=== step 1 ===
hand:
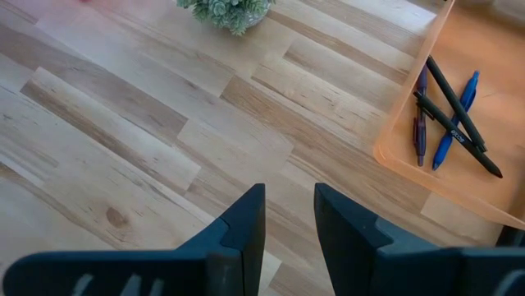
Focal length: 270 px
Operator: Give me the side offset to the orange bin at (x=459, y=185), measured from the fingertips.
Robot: 221 mm right
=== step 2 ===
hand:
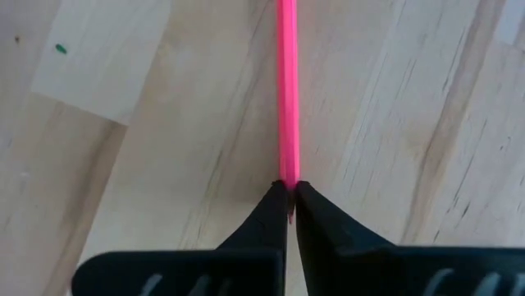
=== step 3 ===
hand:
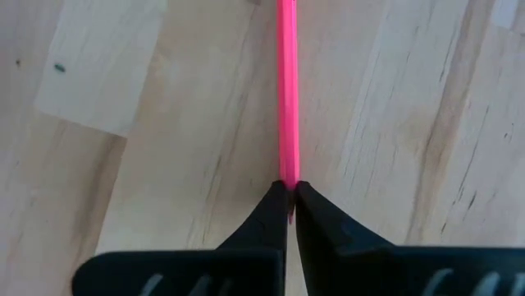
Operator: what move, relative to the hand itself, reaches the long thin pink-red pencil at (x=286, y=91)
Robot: 5 mm left / 43 mm up / 11 mm back
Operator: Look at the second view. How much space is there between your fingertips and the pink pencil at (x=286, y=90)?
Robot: 44 mm
